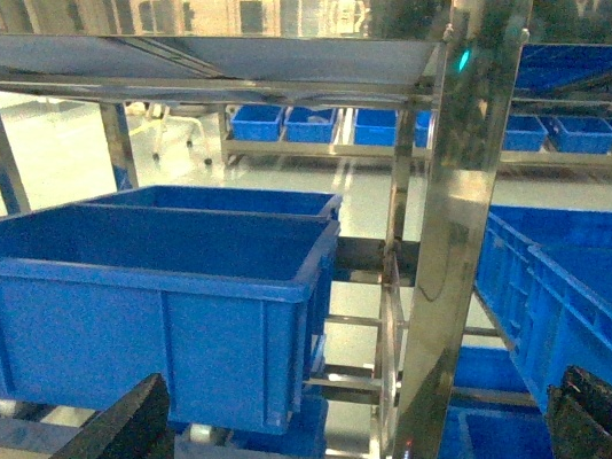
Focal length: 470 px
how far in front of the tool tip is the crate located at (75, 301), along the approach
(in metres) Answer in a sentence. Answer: That'd be 0.312 m.
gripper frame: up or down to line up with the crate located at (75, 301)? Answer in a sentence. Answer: Go down.
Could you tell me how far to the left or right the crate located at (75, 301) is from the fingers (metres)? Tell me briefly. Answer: Close to 0.255 m left.
